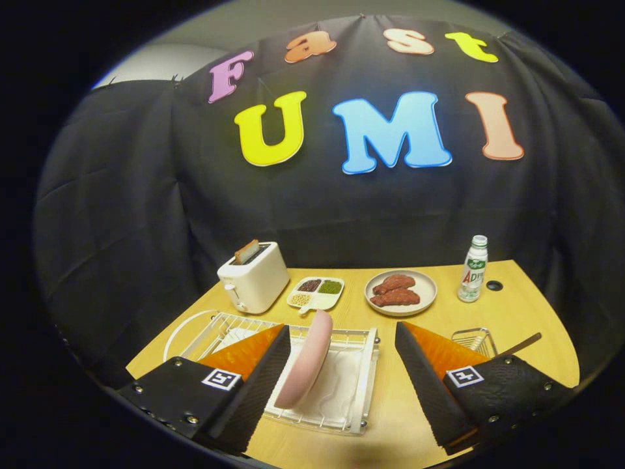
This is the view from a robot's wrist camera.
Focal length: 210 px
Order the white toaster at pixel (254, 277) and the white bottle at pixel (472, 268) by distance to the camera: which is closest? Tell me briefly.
The white bottle is nearer the lens.
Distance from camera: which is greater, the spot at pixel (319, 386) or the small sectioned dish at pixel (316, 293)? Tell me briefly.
Looks like the small sectioned dish at pixel (316, 293).
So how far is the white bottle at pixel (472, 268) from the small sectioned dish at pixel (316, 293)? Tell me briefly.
It comes to 42.4 centimeters.
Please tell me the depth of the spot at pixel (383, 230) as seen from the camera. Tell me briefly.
Looks like 67.2 centimeters.
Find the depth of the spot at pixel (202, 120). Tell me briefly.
Around 75.9 centimeters.
